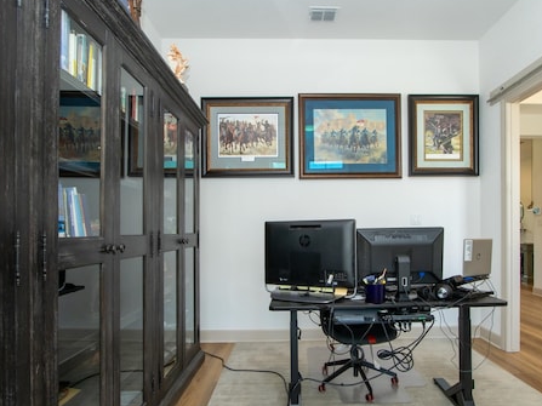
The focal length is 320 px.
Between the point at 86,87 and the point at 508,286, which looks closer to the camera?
the point at 86,87

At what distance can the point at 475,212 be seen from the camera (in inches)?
128

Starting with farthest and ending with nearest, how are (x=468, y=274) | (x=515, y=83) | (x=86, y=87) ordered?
1. (x=515, y=83)
2. (x=468, y=274)
3. (x=86, y=87)

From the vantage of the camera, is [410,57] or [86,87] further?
[410,57]

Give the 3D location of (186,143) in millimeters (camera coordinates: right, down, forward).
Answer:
(-673, -473, 2700)

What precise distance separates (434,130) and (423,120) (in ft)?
0.51

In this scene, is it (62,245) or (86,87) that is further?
(86,87)

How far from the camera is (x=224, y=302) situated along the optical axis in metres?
3.33

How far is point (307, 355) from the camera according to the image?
287 cm

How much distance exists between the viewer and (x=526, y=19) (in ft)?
8.80

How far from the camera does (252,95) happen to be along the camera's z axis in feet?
11.3

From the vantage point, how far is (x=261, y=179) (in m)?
3.39

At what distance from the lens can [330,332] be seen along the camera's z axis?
2149 mm

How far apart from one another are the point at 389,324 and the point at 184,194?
1865mm

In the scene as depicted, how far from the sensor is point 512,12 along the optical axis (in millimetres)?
2863

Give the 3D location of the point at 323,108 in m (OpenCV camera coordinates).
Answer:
(0.56, -0.98, 3.37)

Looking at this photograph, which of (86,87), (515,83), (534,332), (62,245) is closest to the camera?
(62,245)

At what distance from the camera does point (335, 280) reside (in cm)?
198

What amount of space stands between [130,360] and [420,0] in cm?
351

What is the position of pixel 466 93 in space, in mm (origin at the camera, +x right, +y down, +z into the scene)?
(2126, -1175, 3353)

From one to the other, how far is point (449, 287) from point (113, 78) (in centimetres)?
222

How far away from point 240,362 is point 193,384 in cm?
47

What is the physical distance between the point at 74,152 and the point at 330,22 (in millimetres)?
2704
